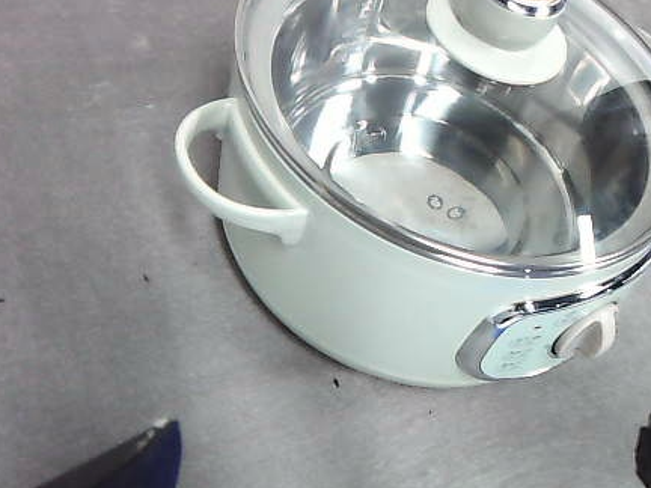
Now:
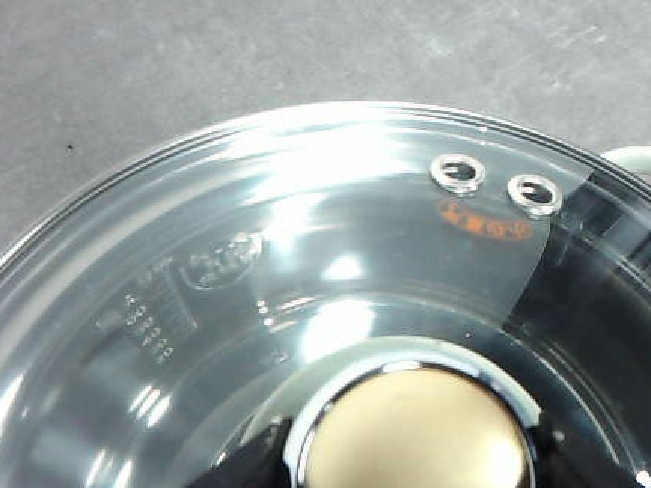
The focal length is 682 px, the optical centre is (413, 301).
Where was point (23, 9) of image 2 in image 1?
out of view
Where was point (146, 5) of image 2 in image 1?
out of view
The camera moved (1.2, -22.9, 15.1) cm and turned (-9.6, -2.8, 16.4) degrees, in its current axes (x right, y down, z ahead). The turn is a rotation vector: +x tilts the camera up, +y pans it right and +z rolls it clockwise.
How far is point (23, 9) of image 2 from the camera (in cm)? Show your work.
Match in image 1: out of view, so can't triangulate
Depth ≈ 39.5 cm
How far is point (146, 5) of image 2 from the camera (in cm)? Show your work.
Match in image 1: out of view, so can't triangulate
Depth ≈ 40.3 cm
